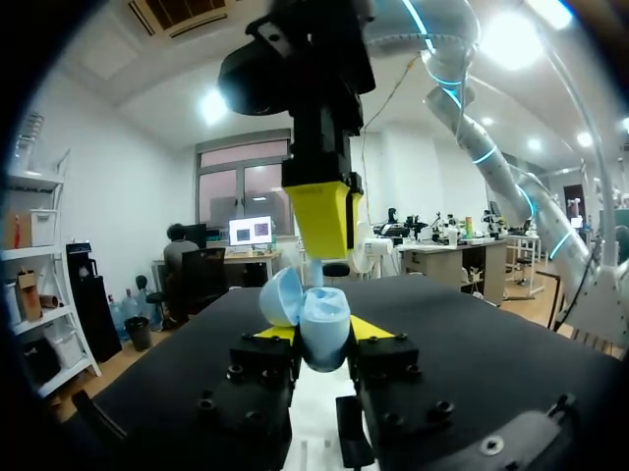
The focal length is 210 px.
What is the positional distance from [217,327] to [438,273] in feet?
4.89

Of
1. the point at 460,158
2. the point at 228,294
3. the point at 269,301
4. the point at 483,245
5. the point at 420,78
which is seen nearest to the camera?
the point at 269,301

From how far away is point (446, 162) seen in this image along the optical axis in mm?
2655

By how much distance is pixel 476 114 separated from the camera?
183.1 centimetres

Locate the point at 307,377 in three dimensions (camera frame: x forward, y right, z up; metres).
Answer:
(0.209, -0.020, -0.166)

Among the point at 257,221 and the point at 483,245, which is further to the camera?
the point at 257,221

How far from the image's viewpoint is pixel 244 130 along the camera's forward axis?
8.172ft

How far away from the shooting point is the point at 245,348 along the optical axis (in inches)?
2.83

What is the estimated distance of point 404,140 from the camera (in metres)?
2.56

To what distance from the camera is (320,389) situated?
0.18m

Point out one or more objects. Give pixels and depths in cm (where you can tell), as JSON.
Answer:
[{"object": "pale-blue earbud case", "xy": [324, 334], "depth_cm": 9.1}, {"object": "small glossy earbud", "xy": [319, 267]}]

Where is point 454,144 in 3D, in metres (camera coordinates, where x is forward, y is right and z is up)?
(2.641, 2.154, 1.572)

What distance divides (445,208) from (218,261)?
2.99m

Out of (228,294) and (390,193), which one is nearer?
(228,294)

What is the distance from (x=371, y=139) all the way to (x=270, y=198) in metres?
1.73

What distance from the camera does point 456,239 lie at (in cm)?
142.8

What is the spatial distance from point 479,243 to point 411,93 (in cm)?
180.0

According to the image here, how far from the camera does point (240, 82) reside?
100mm
